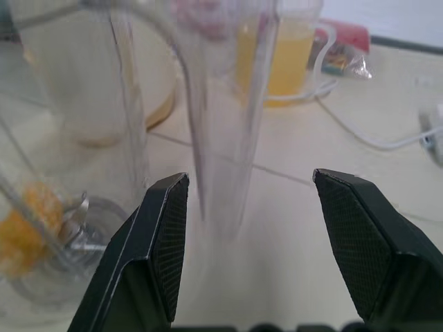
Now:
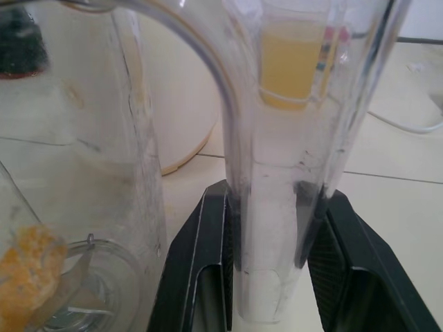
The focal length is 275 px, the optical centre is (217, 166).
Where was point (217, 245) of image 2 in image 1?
on the gripper
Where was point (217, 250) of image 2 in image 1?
on the gripper
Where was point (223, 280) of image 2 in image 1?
on the gripper
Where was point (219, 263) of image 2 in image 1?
on the gripper
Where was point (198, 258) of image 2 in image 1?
on the gripper
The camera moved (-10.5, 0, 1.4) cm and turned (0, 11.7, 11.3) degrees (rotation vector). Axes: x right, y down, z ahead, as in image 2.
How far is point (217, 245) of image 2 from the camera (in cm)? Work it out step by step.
Same point in image 1: it moves with the camera, so can't triangulate
Depth by eye ≈ 6.3 cm
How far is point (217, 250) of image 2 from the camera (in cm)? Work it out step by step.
Same point in image 1: it moves with the camera, so can't triangulate
Depth by eye ≈ 6.2 cm
